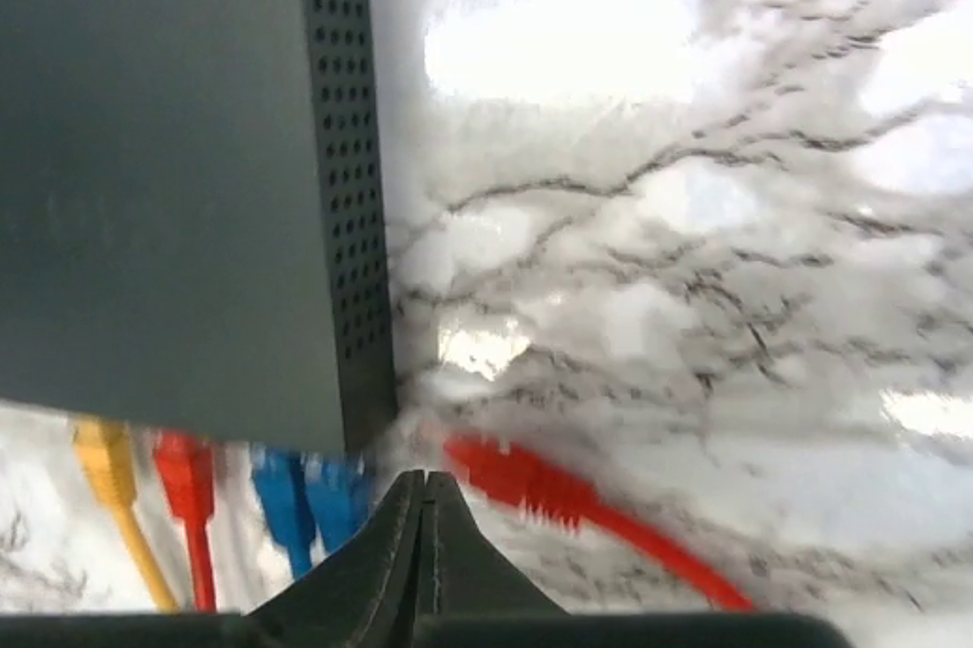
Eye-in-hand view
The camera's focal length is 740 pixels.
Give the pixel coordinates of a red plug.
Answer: (185, 474)
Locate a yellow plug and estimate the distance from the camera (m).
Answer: (104, 449), 0.20 m
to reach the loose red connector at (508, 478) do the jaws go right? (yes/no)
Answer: Yes.
